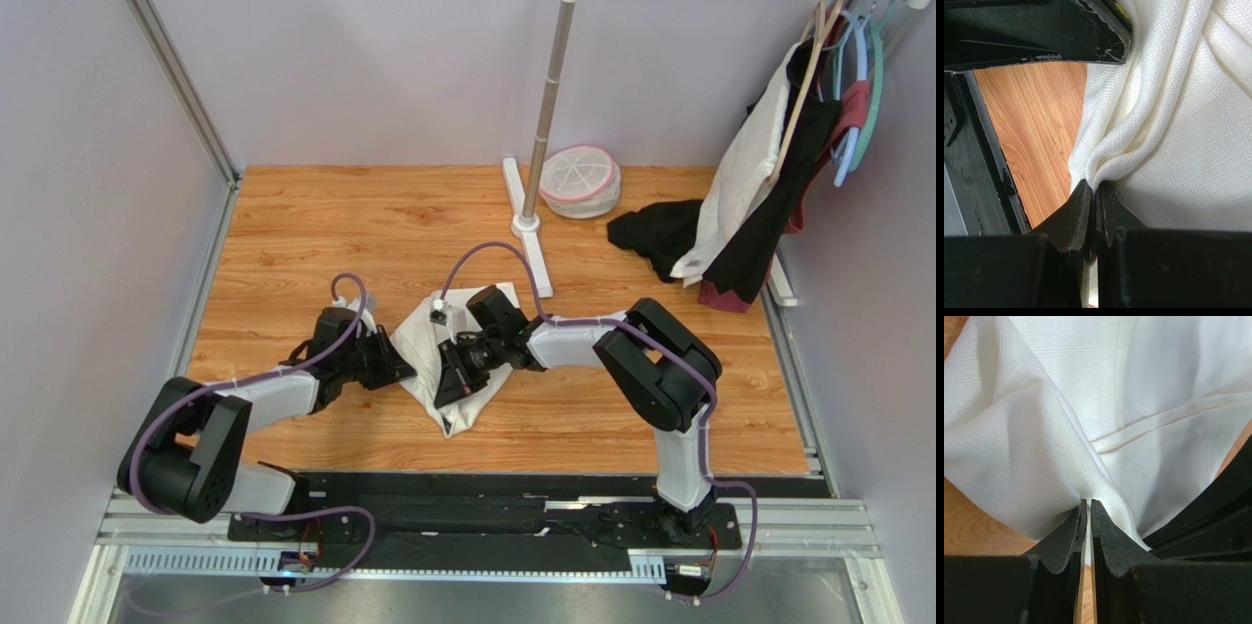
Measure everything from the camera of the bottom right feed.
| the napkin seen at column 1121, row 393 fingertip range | 2.9 inches |
